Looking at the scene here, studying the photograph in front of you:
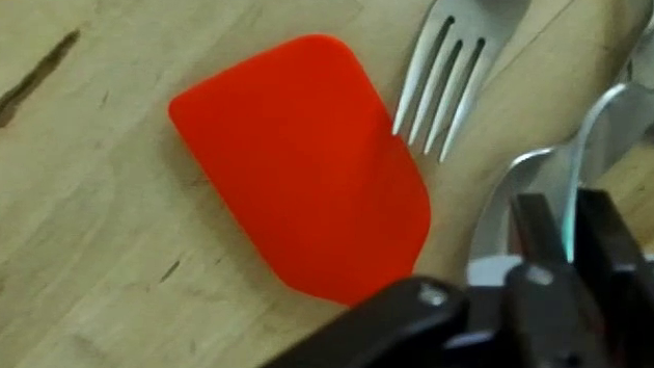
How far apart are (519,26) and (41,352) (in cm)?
17.9

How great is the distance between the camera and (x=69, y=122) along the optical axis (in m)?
0.221

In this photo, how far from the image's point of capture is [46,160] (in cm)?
22.5

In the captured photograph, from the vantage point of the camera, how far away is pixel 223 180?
9.12 inches

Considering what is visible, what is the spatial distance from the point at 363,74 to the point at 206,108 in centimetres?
4.7

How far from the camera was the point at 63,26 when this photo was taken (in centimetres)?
21.1

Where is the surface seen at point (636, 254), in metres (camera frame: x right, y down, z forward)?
(0.056, 0.013, 0.133)

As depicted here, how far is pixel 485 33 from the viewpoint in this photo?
229 mm

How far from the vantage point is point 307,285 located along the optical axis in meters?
0.249

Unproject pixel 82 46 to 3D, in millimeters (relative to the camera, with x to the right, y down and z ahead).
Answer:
(-65, -37, 214)

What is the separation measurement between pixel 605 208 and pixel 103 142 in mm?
142

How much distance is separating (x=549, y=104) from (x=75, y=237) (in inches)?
6.01

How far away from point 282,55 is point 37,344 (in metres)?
0.116

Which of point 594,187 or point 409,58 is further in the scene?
point 594,187

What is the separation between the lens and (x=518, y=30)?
233mm

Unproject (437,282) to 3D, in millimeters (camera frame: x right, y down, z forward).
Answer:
(18, 16, 123)

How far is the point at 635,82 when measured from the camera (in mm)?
235

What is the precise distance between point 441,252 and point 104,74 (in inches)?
4.72

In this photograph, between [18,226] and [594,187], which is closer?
[18,226]

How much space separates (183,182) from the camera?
0.233 meters
